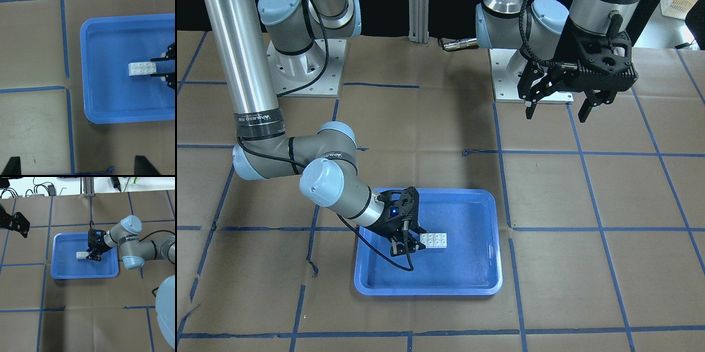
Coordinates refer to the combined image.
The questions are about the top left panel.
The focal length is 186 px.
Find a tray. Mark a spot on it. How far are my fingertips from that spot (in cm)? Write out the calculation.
Where the fingertips would meet: at (78, 158), depth ≈ 16.0 cm
Tray: at (127, 117), depth ≈ 47.0 cm
Forward = object depth - fingertip depth = 47.0 - 16.0 = 31.0 cm
Right of the fingertips ≈ 14.7 cm
Down from the fingertips ≈ 0.9 cm
Distance = sqrt(forward^2 + right^2 + down^2) = sqrt(31.0^2 + 14.7^2 + 0.9^2) = 34.3 cm
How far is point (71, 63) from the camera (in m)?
0.501
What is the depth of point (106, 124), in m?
0.502
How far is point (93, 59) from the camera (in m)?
0.494
